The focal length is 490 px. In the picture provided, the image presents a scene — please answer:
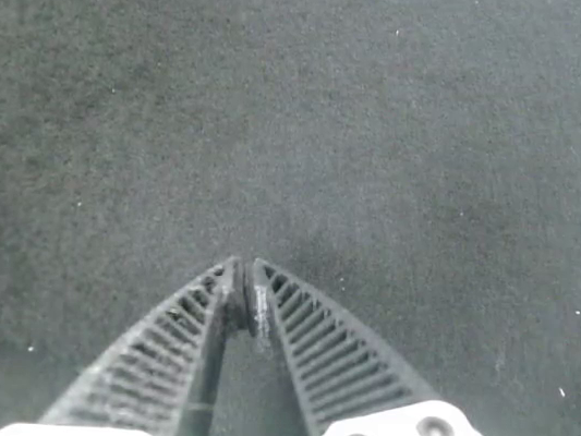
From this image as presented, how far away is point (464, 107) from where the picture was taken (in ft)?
0.696

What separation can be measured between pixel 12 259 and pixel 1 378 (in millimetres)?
36

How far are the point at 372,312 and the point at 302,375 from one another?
87 mm

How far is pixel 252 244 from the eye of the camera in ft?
0.576

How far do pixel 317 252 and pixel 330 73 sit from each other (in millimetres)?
78

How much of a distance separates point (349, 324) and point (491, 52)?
17.6cm

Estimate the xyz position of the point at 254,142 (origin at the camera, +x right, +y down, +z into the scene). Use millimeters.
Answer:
(-14, -29, 188)

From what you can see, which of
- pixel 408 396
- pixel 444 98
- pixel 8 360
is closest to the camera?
pixel 408 396

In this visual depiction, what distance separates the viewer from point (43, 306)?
15.7 centimetres

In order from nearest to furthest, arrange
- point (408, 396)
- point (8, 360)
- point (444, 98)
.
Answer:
point (408, 396), point (8, 360), point (444, 98)

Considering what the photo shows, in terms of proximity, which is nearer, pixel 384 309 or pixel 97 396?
pixel 97 396

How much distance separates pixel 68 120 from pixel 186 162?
4.4cm

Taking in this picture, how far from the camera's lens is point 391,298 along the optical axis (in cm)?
17.9

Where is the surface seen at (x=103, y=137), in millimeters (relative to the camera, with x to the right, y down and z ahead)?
(-67, -29, 178)

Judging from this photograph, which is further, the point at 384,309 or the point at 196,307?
the point at 384,309

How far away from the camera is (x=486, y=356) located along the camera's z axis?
0.178m

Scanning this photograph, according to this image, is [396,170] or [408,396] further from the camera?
[396,170]

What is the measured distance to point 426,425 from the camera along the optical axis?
0.265ft

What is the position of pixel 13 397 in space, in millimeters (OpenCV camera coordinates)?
(-81, 53, 148)

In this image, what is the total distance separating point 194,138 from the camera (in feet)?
0.605

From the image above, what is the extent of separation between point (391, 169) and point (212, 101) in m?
0.076

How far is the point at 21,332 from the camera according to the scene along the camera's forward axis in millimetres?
154

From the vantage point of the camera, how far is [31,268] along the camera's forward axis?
0.525 ft
